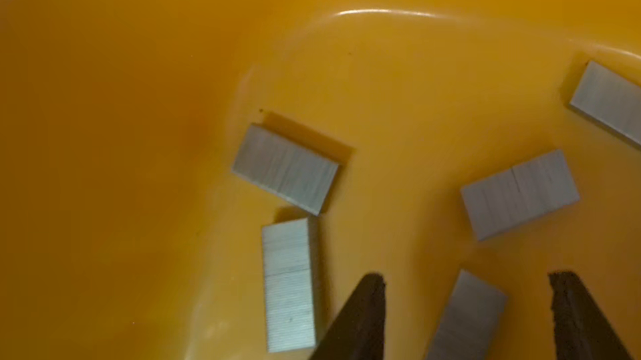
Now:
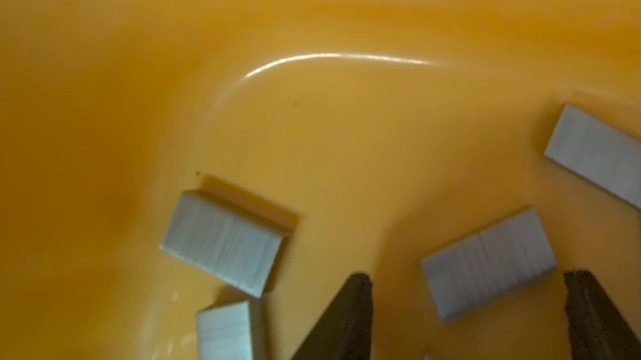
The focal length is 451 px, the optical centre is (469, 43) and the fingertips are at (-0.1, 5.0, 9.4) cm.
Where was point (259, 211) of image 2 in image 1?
[316, 144]
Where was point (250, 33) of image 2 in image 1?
out of view
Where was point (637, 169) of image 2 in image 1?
out of view
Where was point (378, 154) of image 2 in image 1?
[422, 98]
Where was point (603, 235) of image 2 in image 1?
[620, 175]
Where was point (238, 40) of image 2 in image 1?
out of view
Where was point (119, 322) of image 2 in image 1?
[193, 233]
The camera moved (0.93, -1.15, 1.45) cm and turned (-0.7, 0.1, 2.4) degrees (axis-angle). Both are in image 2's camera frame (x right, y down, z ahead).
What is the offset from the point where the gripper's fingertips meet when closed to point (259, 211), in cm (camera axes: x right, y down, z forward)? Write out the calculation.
In image 1: (316, 144)
Lens distortion: small
Corrected for the turn = (316, 144) rotated by (0.7, -0.1, -2.4) degrees = (320, 145)
Shift in y = 145 - 211 = -66 px
Pixels from centre = 145 - 43 = 102 px
Depth = (focal length × move down - pixels from centre × move ahead) / shift = (451 × (-1.15) - 102 × 1.45) / (-66) = (-518.65 - 147.9) / (-66) = -666.55 / (-66) = 10.1 cm
Right of the camera ≈ -4.7 cm
Down from the camera ≈ 3.5 cm
Offset = (right, down, depth) - fingertips = (-4.7, 3.5, 10.1) - (-0.1, 5.0, 9.4) = (-4.6, -1.5, 0.7) cm
Between the fingers? maybe
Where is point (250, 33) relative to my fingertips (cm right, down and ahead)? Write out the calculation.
In image 1: out of view, so can't triangulate
Depth by eye ≈ 10.3 cm
Right of the camera = (x - centre x) × depth / focal length = (250 - 469) × 10.3 / 451 = -5.0 cm
Down from the camera = (y - centre y) × depth / focal length = (33 - 43) × 10.3 / 451 = -0.2 cm
Offset = (right, down, depth) - fingertips = (-5.0, -0.2, 10.3) - (-0.1, 5.0, 9.4) = (-4.9, -5.2, 0.9) cm
Between the fingers? no
